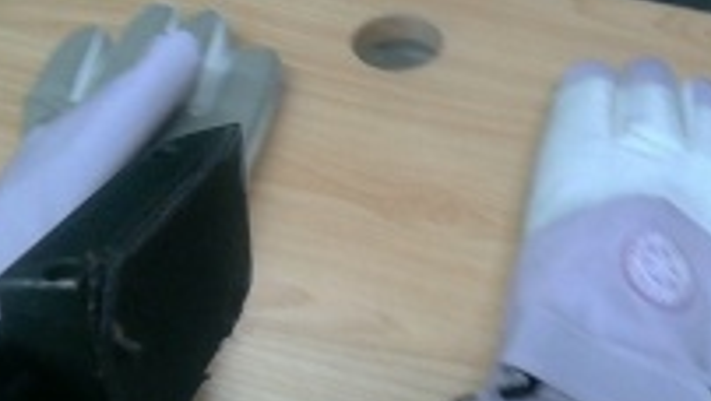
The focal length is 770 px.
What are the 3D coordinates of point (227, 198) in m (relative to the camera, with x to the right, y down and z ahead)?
(-0.013, 0.000, 0.085)

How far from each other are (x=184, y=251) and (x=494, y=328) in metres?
0.232

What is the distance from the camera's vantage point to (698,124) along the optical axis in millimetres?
306

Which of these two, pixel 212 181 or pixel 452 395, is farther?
pixel 452 395

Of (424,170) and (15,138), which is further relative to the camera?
(15,138)

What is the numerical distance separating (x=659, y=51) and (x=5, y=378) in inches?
15.39

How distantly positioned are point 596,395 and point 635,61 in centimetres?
18.6

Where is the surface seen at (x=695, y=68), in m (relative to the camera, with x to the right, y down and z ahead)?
(0.181, -0.070, 0.382)

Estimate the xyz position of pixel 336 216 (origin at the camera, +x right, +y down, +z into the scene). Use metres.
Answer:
(-0.007, 0.006, 0.335)

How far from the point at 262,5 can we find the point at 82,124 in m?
0.159

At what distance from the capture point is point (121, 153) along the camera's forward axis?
31.6 cm

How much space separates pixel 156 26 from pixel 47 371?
360 mm

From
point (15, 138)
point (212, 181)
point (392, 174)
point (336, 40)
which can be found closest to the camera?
point (212, 181)

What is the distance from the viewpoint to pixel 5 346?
6.5 centimetres

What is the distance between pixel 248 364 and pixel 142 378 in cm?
22.7

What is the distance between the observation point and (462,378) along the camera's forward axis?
0.921 feet

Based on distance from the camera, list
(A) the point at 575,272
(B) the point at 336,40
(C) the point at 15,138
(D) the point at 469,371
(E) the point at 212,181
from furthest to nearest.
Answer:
(B) the point at 336,40 > (C) the point at 15,138 > (D) the point at 469,371 > (A) the point at 575,272 > (E) the point at 212,181

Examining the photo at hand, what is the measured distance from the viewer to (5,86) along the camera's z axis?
0.408 metres

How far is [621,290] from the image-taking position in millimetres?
252

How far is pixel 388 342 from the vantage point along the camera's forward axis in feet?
0.963

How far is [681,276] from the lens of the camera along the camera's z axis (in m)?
0.257

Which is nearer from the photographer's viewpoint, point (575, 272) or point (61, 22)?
point (575, 272)

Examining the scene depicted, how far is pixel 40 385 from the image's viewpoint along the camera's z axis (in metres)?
0.066
